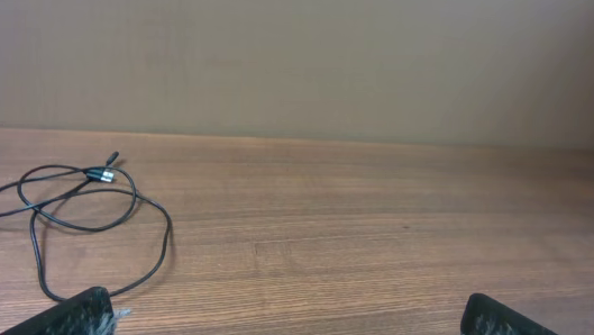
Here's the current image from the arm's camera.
Query: Is the gap between the camera and the spot at pixel (412, 96) smaller than 100 cm? Return a boolean.
Result: True
Query: How far from the camera would you say the spot at pixel (147, 35) is? (Unit: centimeters)
Result: About 53.1 cm
Query: I want the one farther from the camera, the spot at pixel (338, 317) or the spot at pixel (243, 44).
Result: The spot at pixel (243, 44)
Query: Please tell me the depth of the spot at pixel (298, 324) as seen from the camera. (Unit: centimeters)
Result: About 30.2 cm
Query: What is the distance between the camera and the spot at pixel (420, 165)? (Unit: centimeters)
Result: About 62.6 cm
Query: Is the spot at pixel (277, 271) more distant from the camera than 18 cm? Return a boolean.
Result: True
Query: What is the true 3D distance from the spot at pixel (298, 324) to the spot at pixel (412, 96)? (Unit: centimeters)
Result: About 49.9 cm
